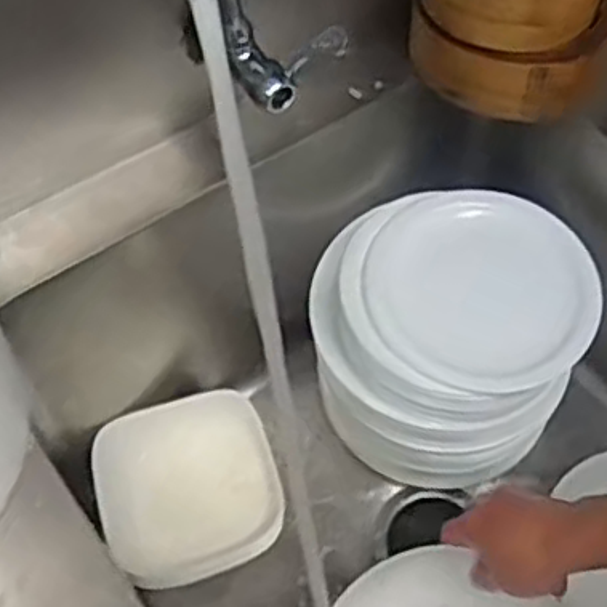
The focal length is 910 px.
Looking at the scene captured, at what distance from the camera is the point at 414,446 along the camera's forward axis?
0.784 meters

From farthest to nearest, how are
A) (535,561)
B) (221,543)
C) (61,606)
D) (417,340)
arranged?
(221,543)
(417,340)
(535,561)
(61,606)

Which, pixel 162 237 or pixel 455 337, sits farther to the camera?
pixel 162 237

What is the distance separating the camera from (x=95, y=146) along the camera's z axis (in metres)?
0.717

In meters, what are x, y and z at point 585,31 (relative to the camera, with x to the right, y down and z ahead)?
(0.220, -0.212, 0.684)

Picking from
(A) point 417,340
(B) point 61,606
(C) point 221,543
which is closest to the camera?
(B) point 61,606

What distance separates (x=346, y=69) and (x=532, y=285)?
237mm

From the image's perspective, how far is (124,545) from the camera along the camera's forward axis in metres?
0.789

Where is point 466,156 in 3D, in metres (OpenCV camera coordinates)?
(0.156, -0.140, 0.855)

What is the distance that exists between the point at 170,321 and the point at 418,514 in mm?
302

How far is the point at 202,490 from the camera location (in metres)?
0.853

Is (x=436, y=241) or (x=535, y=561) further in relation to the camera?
(x=436, y=241)

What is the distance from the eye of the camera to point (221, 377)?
0.933 meters

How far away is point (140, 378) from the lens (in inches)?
35.13

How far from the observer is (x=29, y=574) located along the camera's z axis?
541mm

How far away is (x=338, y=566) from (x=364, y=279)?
293 millimetres

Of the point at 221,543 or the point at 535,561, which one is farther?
the point at 221,543

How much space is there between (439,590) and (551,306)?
247 millimetres

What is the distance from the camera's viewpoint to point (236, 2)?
595mm

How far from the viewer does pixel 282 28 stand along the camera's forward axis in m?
0.785

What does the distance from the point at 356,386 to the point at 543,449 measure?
27.2 cm

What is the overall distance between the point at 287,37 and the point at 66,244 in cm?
26.8

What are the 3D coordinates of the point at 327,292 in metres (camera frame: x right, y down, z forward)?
(0.020, -0.010, 0.759)
